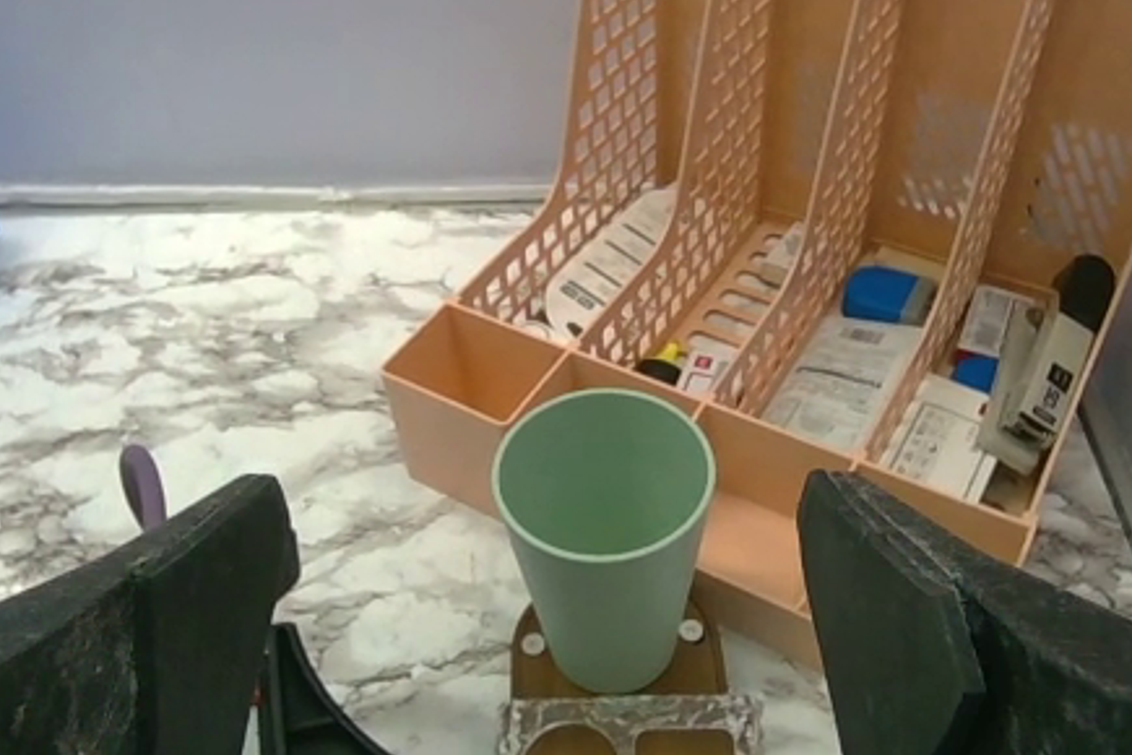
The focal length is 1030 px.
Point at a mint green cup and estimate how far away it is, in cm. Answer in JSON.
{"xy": [602, 477], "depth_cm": 45.7}
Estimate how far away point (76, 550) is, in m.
0.578
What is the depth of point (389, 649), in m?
0.524
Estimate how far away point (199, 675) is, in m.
0.113
